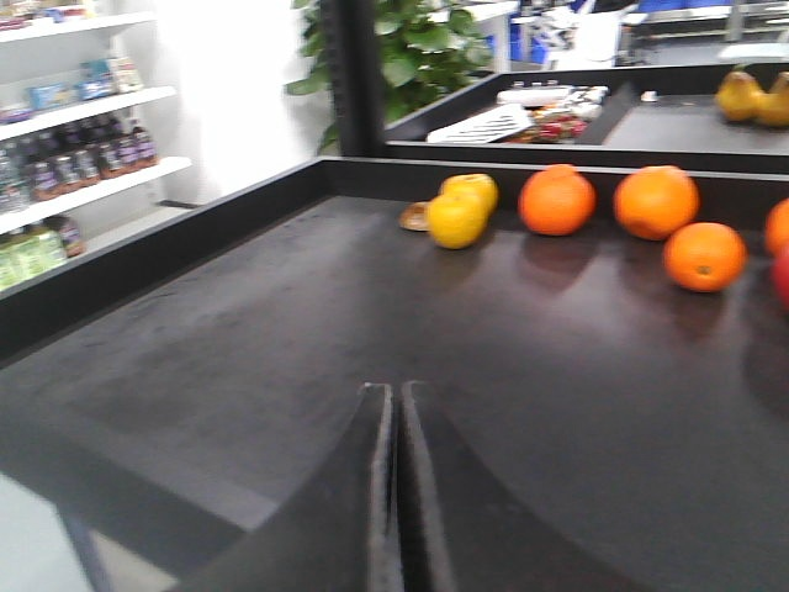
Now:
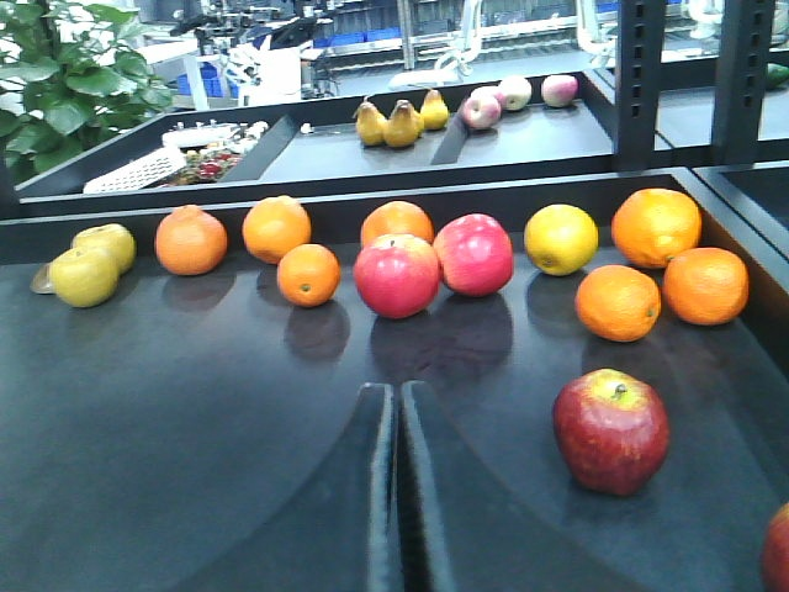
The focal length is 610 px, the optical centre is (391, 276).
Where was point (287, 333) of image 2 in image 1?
[677, 315]
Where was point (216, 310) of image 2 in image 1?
[585, 275]
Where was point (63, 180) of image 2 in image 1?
[413, 128]
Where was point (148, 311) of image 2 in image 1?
[514, 263]
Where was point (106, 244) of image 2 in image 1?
[476, 193]
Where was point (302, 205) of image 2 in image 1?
[692, 178]
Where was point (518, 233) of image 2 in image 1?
out of view
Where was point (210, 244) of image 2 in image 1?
[579, 207]
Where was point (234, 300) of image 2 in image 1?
[604, 268]
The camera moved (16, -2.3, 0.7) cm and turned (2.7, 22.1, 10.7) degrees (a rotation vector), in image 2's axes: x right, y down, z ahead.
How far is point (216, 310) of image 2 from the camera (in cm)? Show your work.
Match in image 1: (585, 275)
Lens distortion: small
With the camera's turn undone = (585, 275) rotated by (-2.7, -22.1, -10.7) degrees = (344, 290)
Disparity in x = 344 - 216 = 128 px
Pixels from centre = 344 - 391 = -47 px
Depth = (focal length * move right - pixels from centre * move ahead) / disparity = (610 * 16 - (-47) * 0.7) / 128 = (9760 - (-32.9)) / 128 = 9792.9 / 128 = 76.5 cm
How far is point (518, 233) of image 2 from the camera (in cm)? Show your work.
Match in image 1: out of view, so can't triangulate
Depth: about 87.4 cm
